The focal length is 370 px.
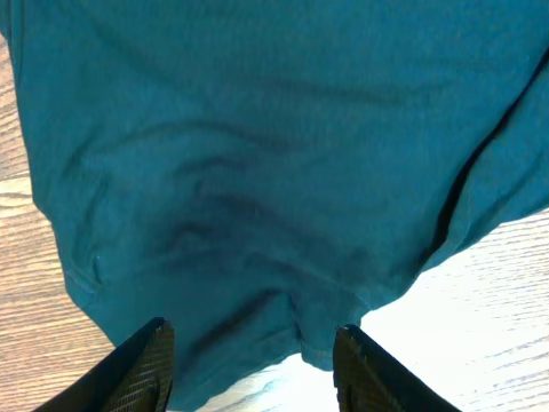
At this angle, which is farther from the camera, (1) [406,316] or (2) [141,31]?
(1) [406,316]

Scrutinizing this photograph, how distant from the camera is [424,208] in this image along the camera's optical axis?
213 mm

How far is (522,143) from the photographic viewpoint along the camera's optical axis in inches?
8.05

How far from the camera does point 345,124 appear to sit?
204 mm

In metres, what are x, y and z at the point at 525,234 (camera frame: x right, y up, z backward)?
(0.148, -0.017, -0.225)

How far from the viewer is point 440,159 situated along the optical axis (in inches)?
8.20

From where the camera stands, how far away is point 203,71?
19.8cm

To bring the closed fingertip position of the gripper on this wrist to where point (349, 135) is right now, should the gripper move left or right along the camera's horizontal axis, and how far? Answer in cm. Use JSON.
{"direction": "right", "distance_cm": 4.6}

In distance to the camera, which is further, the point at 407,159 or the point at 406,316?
the point at 406,316

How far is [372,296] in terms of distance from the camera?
225 mm

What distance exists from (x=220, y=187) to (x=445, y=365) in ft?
0.601

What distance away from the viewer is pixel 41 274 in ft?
0.768

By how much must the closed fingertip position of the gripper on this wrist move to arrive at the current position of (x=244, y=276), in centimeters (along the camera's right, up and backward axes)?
(-1.3, -0.9, -13.0)

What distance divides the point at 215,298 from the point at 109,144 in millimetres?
110

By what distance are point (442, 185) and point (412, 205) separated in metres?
0.020

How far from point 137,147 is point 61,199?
2.30 inches

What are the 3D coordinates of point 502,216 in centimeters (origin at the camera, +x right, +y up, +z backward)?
(12.7, -0.6, -21.3)

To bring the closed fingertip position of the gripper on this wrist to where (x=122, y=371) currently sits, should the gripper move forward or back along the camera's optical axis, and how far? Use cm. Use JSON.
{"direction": "back", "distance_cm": 3.1}

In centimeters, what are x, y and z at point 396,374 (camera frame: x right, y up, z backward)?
(2.1, -3.0, -6.7)

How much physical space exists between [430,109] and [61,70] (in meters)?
0.203

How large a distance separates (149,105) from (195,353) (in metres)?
0.153

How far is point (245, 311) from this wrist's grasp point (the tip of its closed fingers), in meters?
0.138

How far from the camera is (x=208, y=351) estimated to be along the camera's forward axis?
0.232m

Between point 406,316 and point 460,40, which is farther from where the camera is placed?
point 406,316

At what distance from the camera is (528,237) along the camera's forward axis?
8.86 inches
